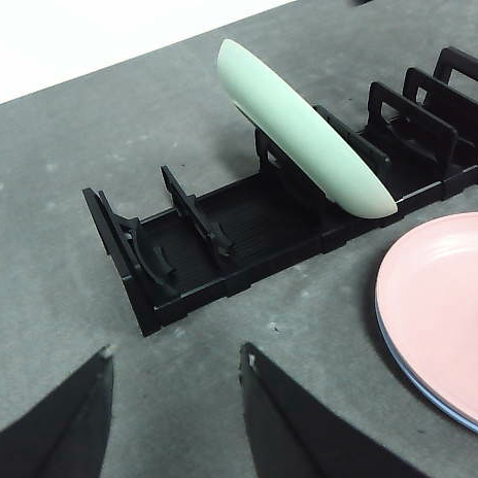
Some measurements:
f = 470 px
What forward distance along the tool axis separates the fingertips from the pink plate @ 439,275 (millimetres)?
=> 246 mm
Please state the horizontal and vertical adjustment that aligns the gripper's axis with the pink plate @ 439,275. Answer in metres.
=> 0.212 m right / 0.085 m down
